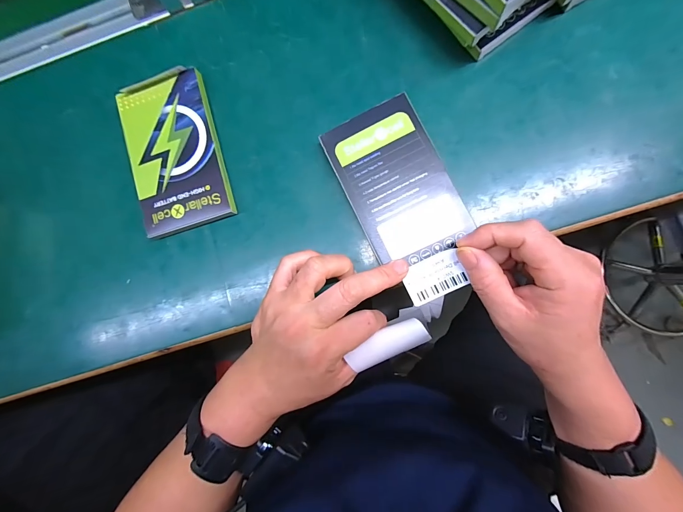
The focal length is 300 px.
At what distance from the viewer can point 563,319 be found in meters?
0.182

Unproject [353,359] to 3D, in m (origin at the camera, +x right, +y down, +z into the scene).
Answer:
(0.009, 0.078, 0.228)

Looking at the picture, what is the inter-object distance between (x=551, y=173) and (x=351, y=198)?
0.527 ft

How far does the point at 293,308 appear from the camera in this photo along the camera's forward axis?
0.690 ft

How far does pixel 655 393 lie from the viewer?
853mm

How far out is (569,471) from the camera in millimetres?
250

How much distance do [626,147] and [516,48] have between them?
11.8 centimetres

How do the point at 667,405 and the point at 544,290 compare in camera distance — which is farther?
the point at 667,405

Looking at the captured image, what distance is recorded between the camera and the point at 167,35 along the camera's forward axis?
283mm

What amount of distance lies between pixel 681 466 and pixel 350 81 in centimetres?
137.7

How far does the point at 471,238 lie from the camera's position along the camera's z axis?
0.204m

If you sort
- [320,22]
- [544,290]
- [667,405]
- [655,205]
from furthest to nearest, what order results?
[667,405]
[320,22]
[655,205]
[544,290]

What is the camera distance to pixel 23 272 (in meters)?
0.327

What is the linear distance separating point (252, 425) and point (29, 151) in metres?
0.345

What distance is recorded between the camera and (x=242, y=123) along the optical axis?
267 millimetres

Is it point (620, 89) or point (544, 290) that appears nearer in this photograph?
point (544, 290)

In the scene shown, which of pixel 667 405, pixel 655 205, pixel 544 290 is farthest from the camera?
pixel 667 405

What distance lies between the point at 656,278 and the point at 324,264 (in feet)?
3.255

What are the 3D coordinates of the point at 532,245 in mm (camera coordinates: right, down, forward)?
(114, -6, 180)

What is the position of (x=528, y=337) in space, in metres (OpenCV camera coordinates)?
(0.122, 0.053, 0.197)

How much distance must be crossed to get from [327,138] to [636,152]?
0.242 m

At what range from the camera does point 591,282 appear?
17.3cm

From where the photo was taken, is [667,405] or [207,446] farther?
[667,405]
